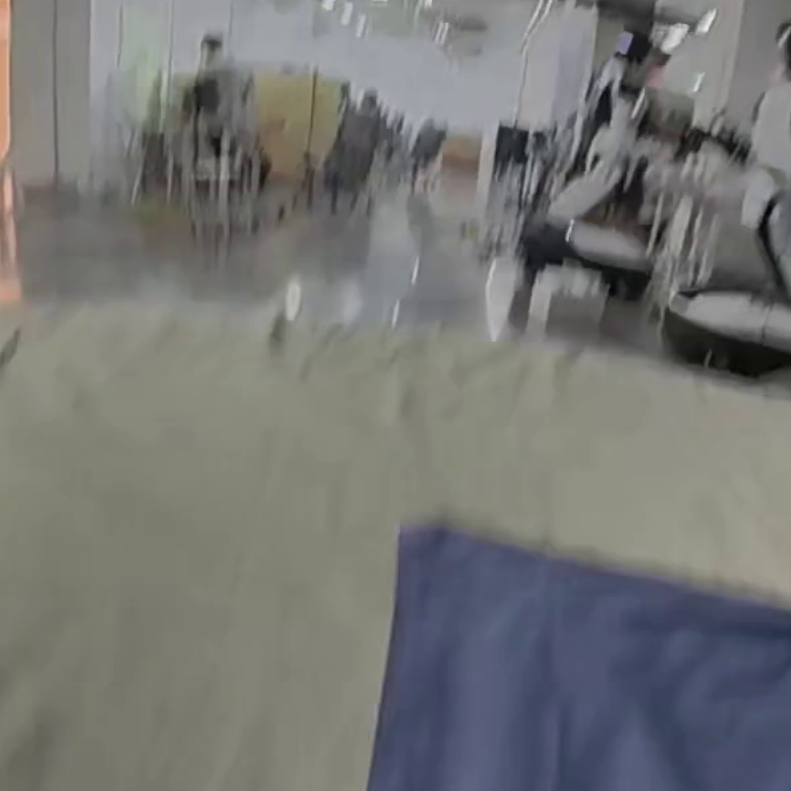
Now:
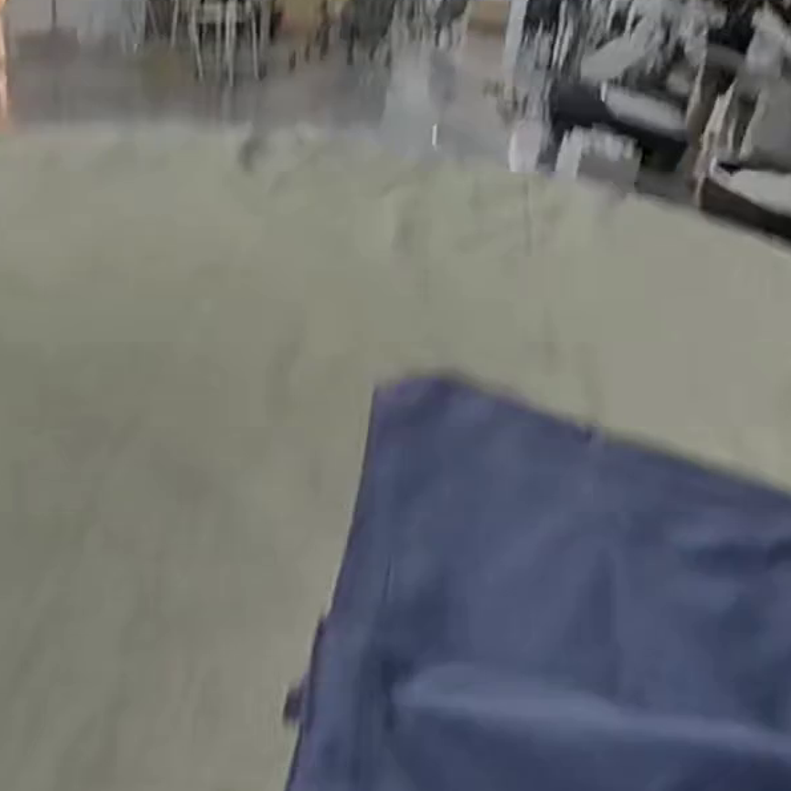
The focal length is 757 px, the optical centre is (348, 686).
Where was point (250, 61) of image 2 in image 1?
[243, 214]
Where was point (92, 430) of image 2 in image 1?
[197, 567]
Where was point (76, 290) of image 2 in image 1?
[165, 474]
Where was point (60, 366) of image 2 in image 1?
[168, 527]
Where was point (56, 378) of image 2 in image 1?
[167, 535]
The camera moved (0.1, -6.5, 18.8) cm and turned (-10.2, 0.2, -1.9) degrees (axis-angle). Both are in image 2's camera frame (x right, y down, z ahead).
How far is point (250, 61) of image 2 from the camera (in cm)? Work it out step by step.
In image 1: (243, 214)
Lens distortion: too large to triangulate
Depth by eye: about 369.9 cm
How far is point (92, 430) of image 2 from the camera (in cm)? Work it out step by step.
In image 1: (197, 567)
Lens distortion: too large to triangulate
Depth by eye: about 25.4 cm
